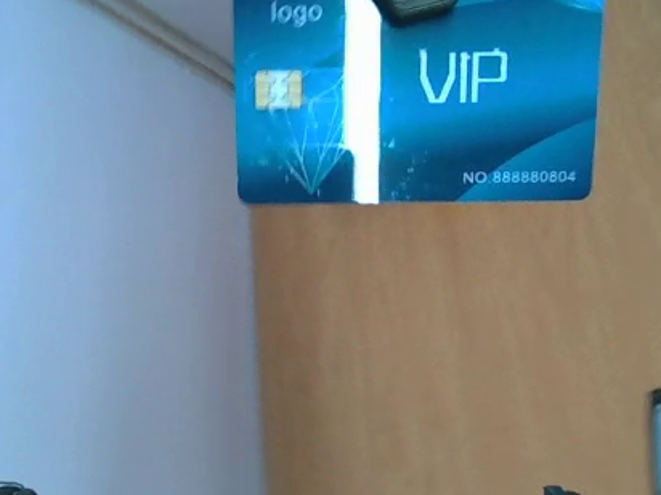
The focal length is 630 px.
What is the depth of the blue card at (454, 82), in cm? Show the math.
True size ≈ 8.3 cm
Opposite edges: (237, 86), (599, 81)
Apparent size = √((599 − 237)² + (86 − 81)²) = 362 px
Depth = focal length × true size / apparent size = 630 × 8.3 / 362 = 14.4 cm
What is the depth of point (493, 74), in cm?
14.4
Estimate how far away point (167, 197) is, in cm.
73.1
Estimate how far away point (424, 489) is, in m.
0.556
